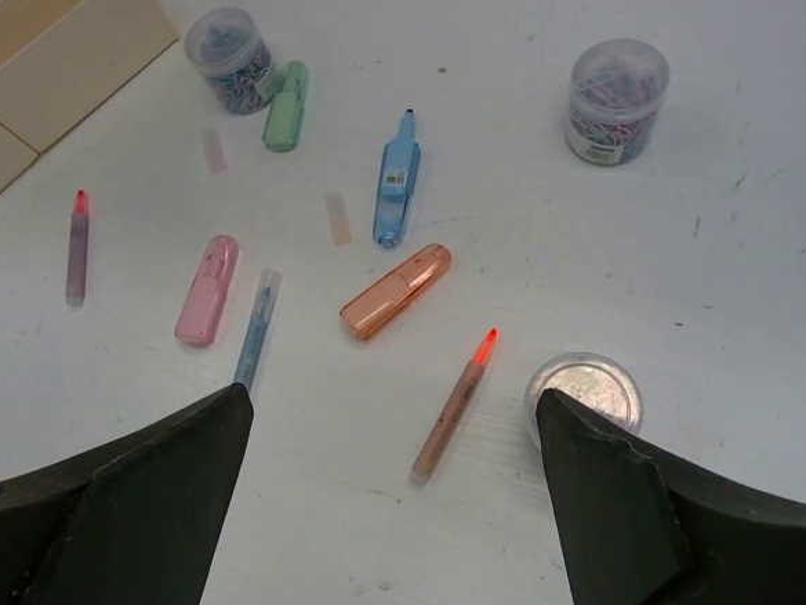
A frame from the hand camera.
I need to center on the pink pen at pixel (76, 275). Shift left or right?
left

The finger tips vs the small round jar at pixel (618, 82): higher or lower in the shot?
lower

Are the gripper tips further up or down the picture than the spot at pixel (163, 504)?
up

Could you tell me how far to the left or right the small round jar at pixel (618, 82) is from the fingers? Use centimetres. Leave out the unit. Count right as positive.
13.1

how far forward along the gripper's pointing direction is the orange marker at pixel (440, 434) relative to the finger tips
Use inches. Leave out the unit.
3.2

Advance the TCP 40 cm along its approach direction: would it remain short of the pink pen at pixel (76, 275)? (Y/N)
N

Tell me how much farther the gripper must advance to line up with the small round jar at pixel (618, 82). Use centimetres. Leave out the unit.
25.4

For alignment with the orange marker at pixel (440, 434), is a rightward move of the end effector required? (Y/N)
Y

